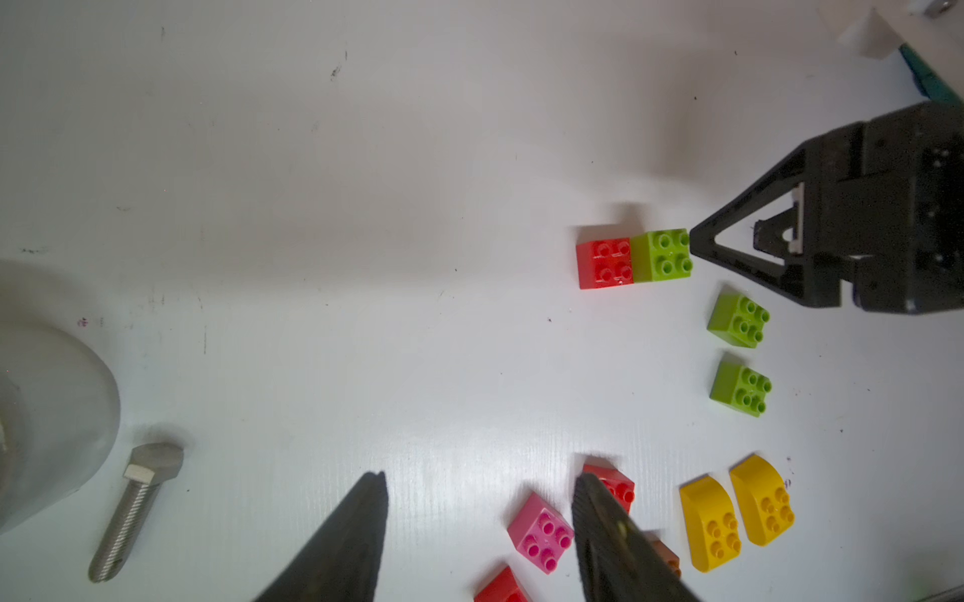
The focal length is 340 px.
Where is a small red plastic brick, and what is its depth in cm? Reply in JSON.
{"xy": [604, 258], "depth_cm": 24.0}
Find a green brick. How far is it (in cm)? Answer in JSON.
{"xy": [660, 249], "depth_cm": 23.0}
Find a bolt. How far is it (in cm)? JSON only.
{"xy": [155, 460], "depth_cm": 17.7}
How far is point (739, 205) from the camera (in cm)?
19.8
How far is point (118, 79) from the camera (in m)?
0.187
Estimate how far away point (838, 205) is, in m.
0.143
